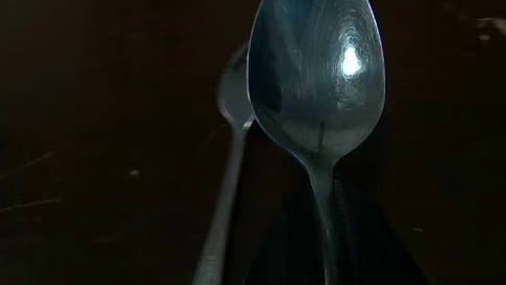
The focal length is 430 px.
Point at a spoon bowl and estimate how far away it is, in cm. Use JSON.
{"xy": [315, 58], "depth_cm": 11.9}
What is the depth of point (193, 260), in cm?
13.7
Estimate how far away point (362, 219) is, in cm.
8.5
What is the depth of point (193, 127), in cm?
17.1
